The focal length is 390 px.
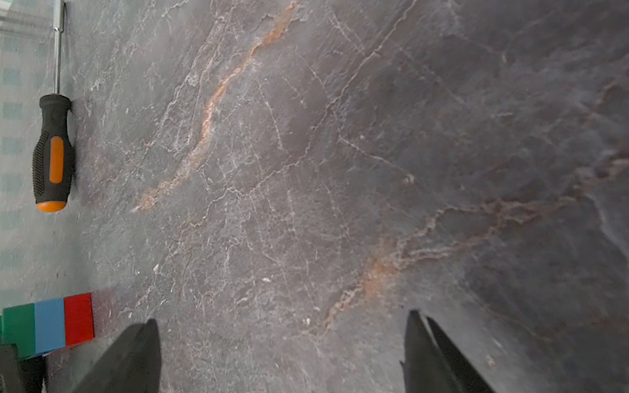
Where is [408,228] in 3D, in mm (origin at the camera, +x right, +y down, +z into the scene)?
(28, 8, 128)

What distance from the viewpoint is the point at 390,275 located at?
5.26 inches

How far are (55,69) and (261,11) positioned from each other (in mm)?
291

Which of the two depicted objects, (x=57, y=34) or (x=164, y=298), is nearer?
(x=164, y=298)

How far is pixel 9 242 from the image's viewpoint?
1.648 ft

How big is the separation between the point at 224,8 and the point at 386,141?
0.114 m

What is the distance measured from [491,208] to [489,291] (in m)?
0.021

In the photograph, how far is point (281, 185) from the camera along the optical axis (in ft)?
0.535

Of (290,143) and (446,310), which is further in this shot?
(290,143)

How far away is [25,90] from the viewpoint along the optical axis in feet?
1.506

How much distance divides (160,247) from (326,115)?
0.463 ft

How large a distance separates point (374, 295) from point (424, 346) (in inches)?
1.62

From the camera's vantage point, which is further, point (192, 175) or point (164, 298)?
point (164, 298)

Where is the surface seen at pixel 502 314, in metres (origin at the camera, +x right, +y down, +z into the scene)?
(0.048, 0.027, 0.113)

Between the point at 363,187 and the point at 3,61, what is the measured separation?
707 millimetres

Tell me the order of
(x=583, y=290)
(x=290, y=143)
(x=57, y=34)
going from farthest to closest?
(x=57, y=34)
(x=290, y=143)
(x=583, y=290)

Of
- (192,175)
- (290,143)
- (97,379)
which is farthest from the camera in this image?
(192,175)

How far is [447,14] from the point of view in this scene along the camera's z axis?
0.378 ft

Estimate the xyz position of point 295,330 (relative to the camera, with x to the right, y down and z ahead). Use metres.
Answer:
(-0.008, 0.047, 0.162)

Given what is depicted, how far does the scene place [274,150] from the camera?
6.52 inches

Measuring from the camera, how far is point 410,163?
0.126 meters

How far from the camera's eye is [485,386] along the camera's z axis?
0.265 feet

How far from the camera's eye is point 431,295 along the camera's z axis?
125 mm
